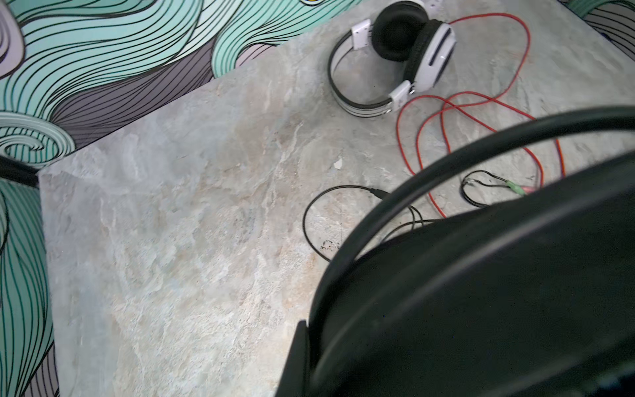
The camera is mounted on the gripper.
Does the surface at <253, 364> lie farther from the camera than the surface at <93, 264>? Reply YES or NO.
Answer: NO
